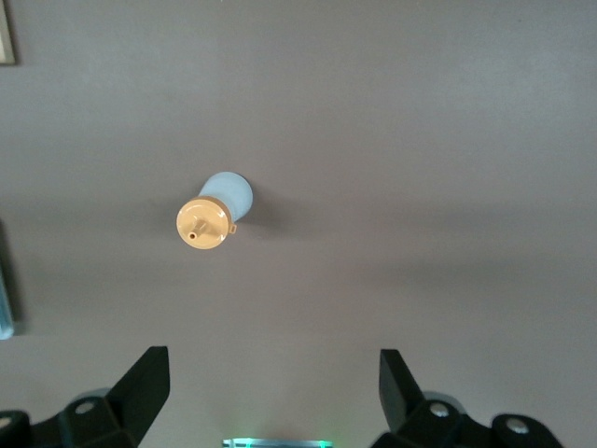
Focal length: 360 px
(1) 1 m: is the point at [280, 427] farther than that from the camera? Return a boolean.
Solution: False
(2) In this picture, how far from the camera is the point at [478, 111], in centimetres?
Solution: 48.4 cm
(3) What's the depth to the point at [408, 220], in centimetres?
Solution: 52.6 cm
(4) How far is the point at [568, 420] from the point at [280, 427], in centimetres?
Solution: 49.7 cm
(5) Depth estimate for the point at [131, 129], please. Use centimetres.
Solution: 49.6 cm
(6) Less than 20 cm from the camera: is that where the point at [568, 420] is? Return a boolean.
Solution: False
